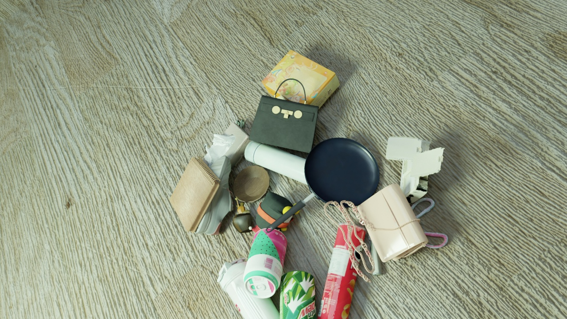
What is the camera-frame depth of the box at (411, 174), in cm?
95.0
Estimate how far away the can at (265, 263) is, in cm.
99.9
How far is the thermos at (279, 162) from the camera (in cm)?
116.6
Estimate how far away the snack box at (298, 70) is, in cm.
125.6
